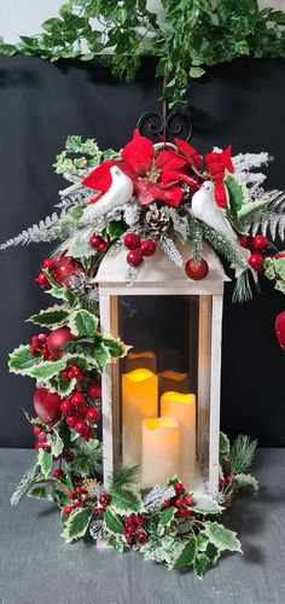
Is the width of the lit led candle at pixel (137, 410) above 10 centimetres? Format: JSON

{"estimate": false}

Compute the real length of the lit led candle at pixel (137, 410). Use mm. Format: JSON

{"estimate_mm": 172}

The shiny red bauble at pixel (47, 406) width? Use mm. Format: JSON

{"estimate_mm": 47}

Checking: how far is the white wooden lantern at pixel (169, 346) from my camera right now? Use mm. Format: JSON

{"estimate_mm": 1633}

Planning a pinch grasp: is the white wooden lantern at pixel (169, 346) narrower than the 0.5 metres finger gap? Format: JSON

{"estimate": true}

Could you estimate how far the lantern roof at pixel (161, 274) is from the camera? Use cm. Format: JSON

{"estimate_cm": 155.5}

